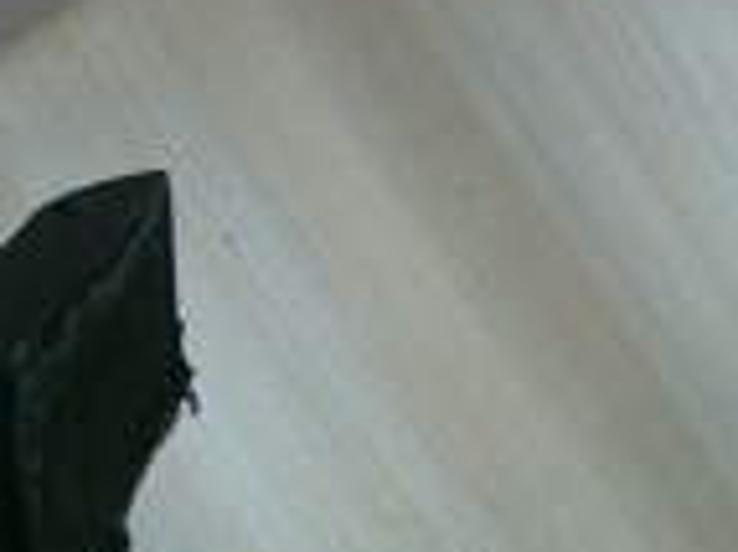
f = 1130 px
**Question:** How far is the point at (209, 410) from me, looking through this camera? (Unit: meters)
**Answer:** 0.217 m

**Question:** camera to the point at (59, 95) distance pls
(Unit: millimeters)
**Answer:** 211 mm

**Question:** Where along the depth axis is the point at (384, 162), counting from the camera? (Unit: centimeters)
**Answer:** 21.1 cm

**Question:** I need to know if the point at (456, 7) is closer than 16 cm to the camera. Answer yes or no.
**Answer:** no

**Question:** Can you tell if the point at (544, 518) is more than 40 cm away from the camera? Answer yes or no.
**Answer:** no

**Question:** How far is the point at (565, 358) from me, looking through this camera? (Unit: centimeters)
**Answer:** 21.4 cm

